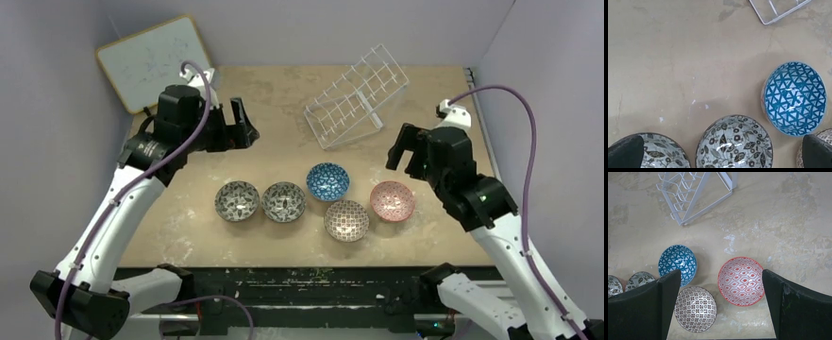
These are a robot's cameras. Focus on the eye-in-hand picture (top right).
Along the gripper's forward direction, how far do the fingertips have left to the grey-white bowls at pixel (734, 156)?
13.3 centimetres

